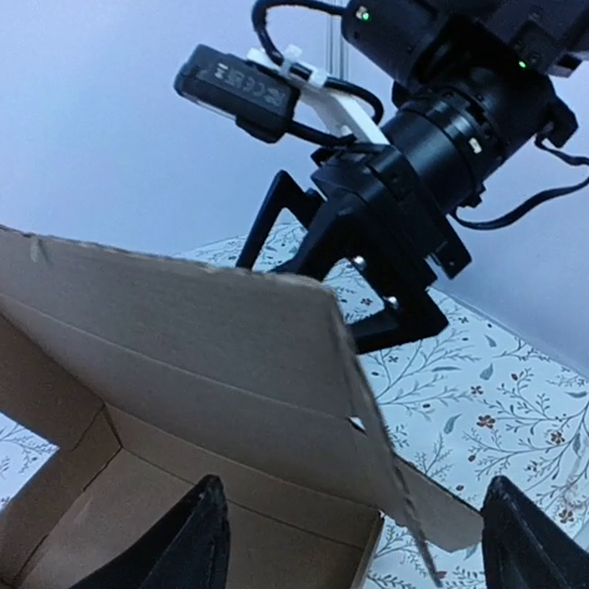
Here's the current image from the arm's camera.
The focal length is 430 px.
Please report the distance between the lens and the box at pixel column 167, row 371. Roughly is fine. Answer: 14 centimeters
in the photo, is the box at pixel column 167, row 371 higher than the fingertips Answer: yes
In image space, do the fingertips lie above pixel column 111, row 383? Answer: no
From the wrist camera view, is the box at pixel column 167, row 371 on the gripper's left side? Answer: yes
